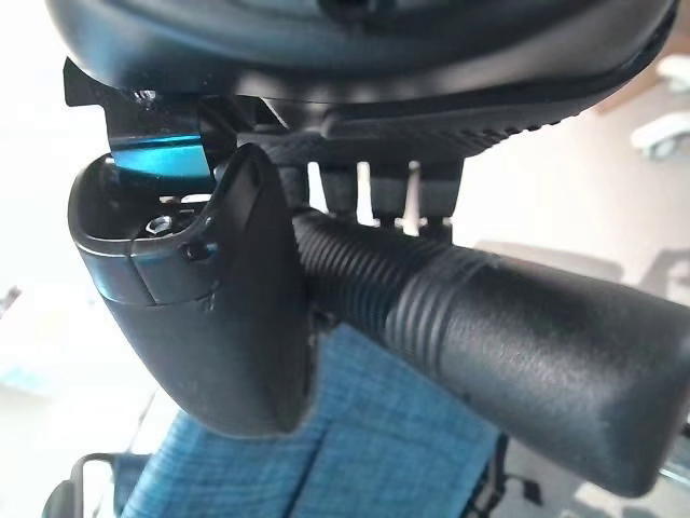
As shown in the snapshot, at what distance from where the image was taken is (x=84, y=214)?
59mm

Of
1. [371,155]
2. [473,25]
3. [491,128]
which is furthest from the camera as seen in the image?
[371,155]

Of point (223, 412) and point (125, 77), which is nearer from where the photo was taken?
point (125, 77)

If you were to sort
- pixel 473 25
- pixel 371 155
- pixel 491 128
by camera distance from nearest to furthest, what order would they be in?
pixel 473 25 < pixel 491 128 < pixel 371 155

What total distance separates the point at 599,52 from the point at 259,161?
6.2cm

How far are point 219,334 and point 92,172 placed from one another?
4.0cm

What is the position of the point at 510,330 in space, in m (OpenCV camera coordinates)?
(0.032, 0.012, 0.062)

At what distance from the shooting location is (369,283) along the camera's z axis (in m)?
0.09

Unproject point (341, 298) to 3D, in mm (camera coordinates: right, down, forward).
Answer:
(-1, 8, 91)

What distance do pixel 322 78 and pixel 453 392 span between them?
2.65 inches

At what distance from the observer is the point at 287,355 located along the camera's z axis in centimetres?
8.4

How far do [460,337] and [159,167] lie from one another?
0.07 meters

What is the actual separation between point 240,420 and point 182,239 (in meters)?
0.05

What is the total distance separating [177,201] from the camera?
6.4 centimetres

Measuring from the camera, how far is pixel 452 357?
0.07 m

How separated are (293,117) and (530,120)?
0.157ft

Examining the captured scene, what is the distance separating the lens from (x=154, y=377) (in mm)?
75

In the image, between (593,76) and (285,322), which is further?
(285,322)

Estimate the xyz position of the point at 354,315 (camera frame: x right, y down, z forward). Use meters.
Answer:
(0.003, 0.013, 0.090)

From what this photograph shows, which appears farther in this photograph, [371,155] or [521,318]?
[371,155]

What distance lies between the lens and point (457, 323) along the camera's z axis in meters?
0.07

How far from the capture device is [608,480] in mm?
54

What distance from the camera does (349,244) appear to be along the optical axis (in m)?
0.09
